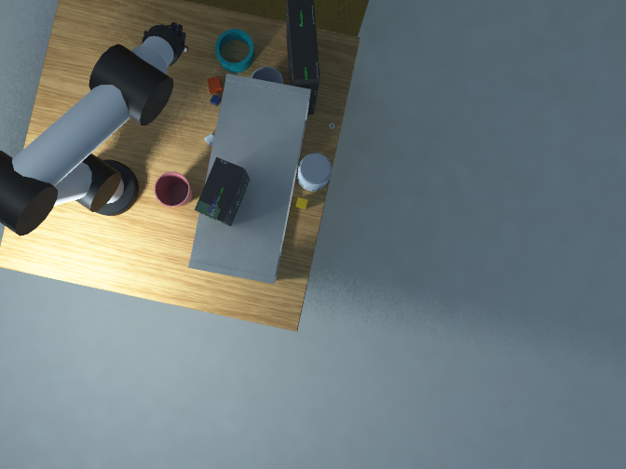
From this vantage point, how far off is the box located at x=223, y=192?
The depth is 106 cm.
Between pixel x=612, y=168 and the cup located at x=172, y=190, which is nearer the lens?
That would be the cup located at x=172, y=190.
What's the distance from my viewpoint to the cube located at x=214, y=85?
It's about 145 cm away.
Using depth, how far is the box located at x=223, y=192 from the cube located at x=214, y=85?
50 cm
